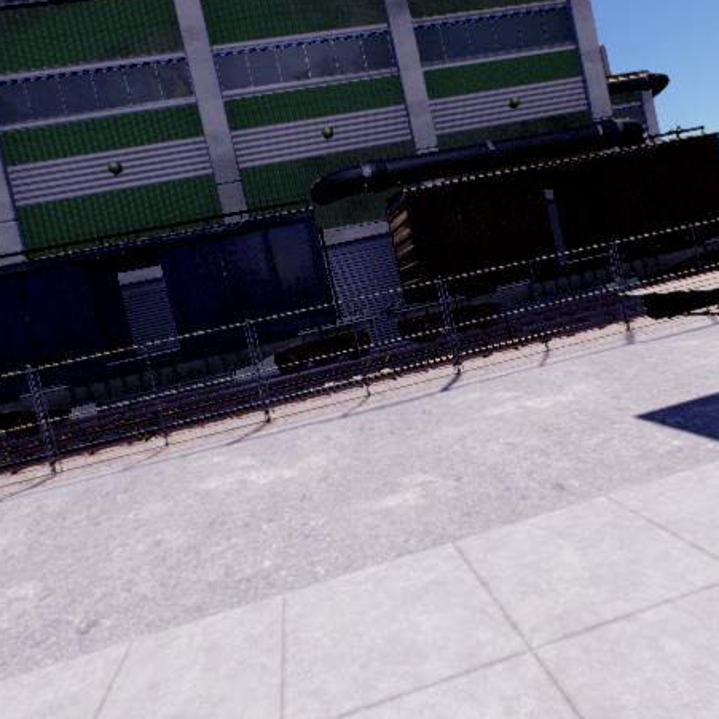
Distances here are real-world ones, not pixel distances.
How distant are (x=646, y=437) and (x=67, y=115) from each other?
21.2 metres

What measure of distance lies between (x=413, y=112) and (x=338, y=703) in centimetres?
2098

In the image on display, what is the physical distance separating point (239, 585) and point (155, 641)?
1498 mm

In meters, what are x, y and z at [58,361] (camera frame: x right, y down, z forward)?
(-8.24, -0.01, 14.28)

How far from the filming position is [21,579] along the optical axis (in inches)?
251

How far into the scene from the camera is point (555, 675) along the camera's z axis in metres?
2.42

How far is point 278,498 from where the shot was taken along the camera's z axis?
7.07 meters

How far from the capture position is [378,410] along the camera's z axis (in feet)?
32.3

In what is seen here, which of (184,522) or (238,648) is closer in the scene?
(238,648)

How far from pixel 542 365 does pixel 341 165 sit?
13.2m

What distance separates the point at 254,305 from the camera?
1486 cm

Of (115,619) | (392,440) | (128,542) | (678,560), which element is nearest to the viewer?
(678,560)

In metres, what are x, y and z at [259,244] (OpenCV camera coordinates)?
(-2.91, -3.38, 14.73)

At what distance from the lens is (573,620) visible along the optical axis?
8.98 ft

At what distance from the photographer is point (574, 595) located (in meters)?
2.93

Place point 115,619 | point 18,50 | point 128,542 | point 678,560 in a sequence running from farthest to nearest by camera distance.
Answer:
point 18,50 > point 128,542 > point 115,619 > point 678,560

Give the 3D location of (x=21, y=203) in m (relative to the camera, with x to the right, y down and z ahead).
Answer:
(-12.21, -5.70, 18.47)

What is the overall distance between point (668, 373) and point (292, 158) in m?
15.8

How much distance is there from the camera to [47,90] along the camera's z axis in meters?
18.4

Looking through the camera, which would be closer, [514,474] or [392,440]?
[514,474]

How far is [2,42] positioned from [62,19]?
2236 millimetres

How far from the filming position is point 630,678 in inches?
90.7

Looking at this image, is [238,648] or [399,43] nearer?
[238,648]
